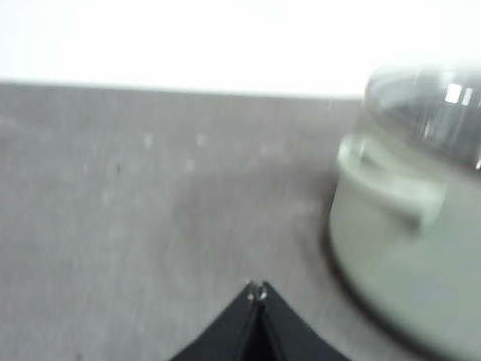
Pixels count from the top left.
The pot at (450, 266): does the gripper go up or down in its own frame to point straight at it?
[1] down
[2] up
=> [1] down
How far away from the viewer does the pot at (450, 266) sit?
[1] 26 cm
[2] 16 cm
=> [1] 26 cm
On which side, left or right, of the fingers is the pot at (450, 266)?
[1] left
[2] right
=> [2] right
